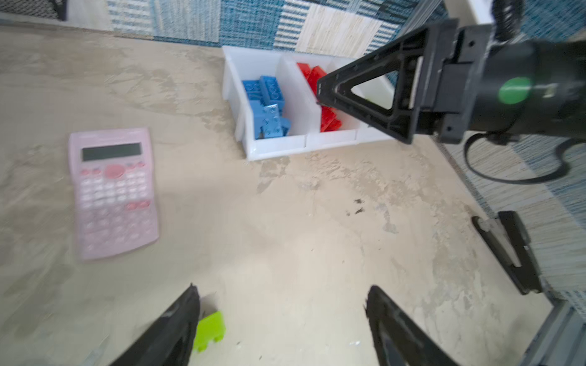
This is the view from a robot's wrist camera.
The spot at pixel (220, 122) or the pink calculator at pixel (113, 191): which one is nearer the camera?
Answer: the pink calculator at pixel (113, 191)
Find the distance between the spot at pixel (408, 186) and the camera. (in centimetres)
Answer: ~47.4 cm
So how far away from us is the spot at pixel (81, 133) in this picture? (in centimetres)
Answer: ~24.9 cm
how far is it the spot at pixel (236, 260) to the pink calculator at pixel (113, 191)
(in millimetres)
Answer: ~165 mm
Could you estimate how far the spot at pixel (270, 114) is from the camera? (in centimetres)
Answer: ~34.5 cm
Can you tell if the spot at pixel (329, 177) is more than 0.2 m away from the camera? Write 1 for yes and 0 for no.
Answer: 1
